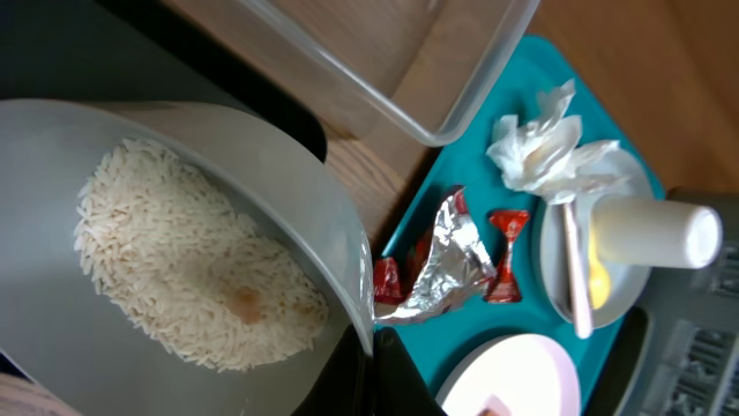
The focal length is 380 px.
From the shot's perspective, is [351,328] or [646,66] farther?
[646,66]

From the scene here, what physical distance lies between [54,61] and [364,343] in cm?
23.8

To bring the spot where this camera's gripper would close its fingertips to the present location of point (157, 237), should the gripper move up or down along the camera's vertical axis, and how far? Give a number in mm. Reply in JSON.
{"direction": "up", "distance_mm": 25}

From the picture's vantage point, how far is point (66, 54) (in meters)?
0.204

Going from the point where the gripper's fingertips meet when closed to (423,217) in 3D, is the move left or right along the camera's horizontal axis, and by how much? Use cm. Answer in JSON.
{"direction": "right", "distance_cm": 4.3}

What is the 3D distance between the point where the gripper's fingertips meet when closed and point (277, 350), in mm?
50

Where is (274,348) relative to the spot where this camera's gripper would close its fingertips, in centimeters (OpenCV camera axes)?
(-3.3, 1.5, 3.6)

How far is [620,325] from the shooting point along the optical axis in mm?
419

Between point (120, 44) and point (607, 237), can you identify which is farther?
point (607, 237)

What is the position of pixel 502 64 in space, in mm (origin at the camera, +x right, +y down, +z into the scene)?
(74, -81, 207)

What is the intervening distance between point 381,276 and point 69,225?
0.192 metres

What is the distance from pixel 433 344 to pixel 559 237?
0.162 meters

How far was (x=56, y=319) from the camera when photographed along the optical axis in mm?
112

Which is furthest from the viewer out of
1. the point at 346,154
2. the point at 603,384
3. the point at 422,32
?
the point at 603,384

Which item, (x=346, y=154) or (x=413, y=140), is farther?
(x=413, y=140)

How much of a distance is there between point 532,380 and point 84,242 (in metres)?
0.390

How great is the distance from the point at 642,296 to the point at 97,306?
1.675 feet

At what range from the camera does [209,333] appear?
131 millimetres

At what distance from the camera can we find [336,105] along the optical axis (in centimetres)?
27.2

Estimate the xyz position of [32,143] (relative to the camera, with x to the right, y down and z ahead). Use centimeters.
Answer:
(-8.2, -1.6, 9.1)

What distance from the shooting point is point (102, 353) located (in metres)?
0.120

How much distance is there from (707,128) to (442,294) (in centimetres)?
47.8

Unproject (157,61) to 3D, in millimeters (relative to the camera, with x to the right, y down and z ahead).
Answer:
(-127, -88, 222)

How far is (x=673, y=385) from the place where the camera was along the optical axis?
0.372 m

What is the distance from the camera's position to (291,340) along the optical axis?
12.9 centimetres

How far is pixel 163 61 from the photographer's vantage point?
22.3 cm

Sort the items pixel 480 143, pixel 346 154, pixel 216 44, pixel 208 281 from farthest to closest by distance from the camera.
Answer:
pixel 480 143 → pixel 346 154 → pixel 216 44 → pixel 208 281
